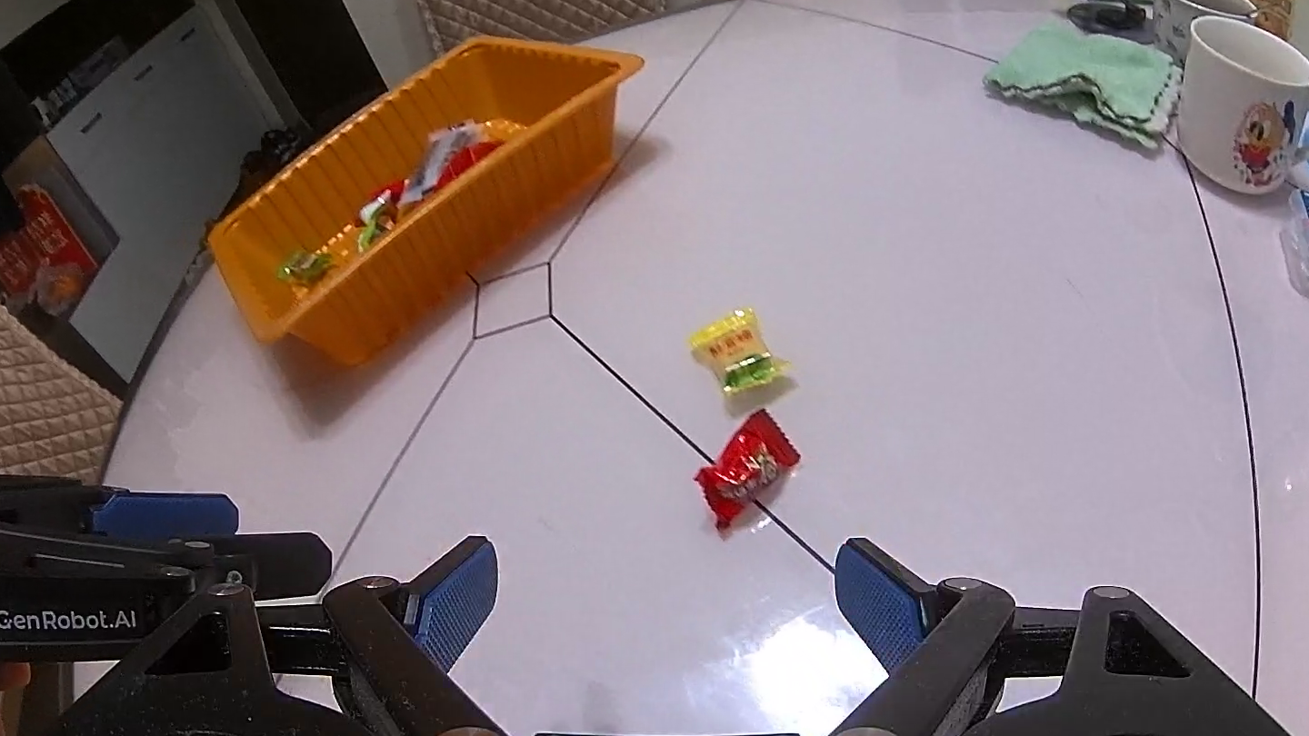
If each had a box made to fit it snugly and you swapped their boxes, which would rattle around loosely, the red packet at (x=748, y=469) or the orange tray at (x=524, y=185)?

The red packet

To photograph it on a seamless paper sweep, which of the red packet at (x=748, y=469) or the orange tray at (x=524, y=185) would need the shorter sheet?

The red packet

